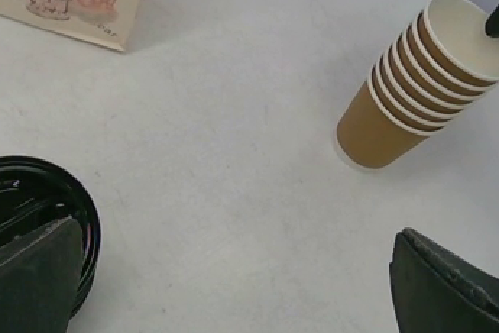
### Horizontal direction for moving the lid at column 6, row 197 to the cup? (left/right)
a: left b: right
b

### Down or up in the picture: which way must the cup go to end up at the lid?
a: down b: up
a

